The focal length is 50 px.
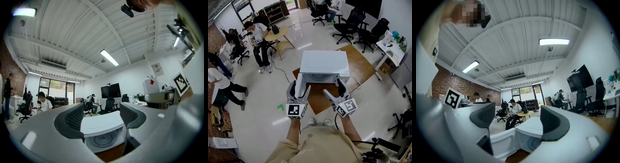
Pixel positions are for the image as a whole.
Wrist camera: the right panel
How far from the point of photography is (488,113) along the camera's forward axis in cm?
5.6

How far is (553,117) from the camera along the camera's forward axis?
0.04 m
